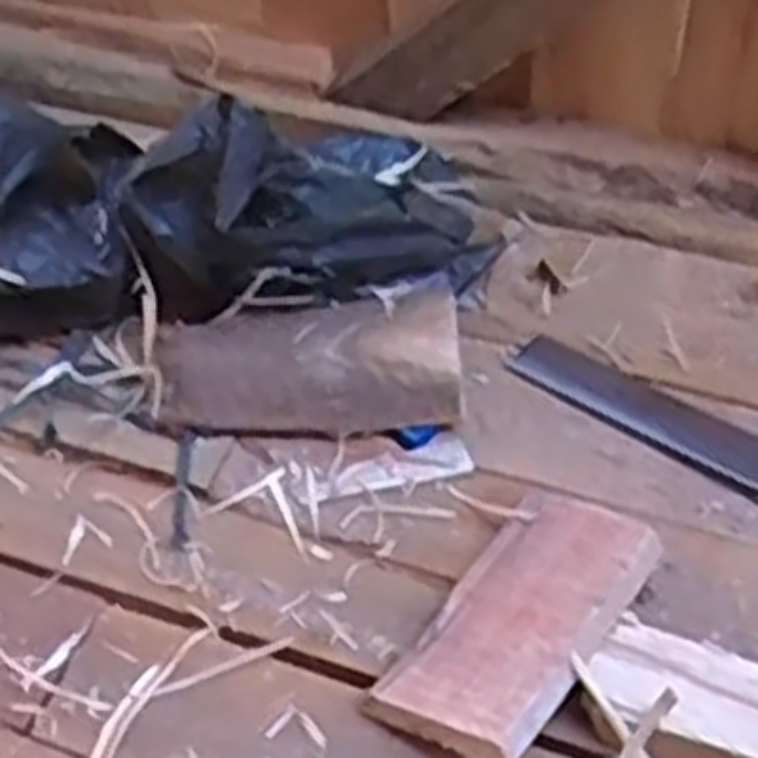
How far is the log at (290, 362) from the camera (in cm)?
76.9
